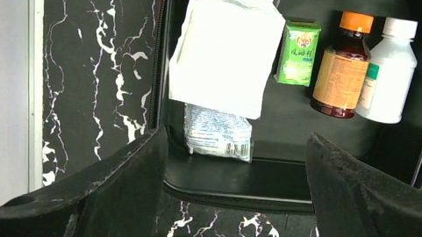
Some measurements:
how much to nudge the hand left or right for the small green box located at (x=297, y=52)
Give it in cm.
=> Right 5.8 centimeters.
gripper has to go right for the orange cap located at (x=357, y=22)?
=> Yes.
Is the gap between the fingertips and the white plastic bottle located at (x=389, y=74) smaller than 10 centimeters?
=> No.
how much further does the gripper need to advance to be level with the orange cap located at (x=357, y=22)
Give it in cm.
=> 17.0 centimeters.
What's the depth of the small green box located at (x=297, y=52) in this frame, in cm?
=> 33.1 centimeters.
